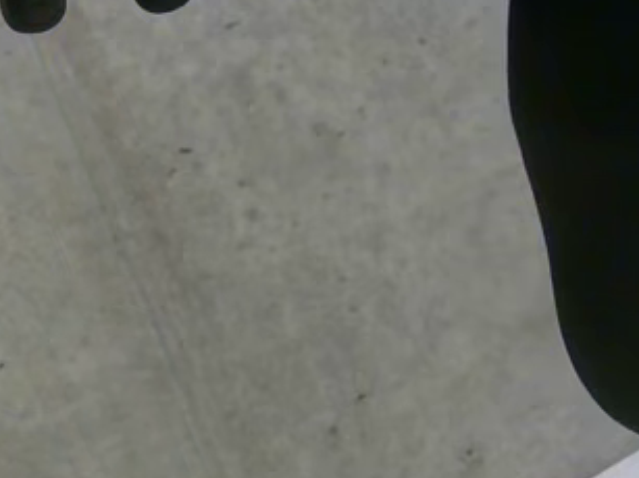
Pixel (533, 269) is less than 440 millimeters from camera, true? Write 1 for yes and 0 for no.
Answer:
0
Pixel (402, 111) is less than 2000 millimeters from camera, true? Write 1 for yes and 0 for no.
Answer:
1
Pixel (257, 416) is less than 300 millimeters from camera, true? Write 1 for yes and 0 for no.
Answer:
0
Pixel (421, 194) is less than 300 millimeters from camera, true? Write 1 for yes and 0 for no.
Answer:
0
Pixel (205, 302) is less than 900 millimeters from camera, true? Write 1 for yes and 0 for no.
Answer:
1
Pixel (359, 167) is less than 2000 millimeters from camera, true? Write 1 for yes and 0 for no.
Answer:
1
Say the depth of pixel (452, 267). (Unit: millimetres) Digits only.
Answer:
788
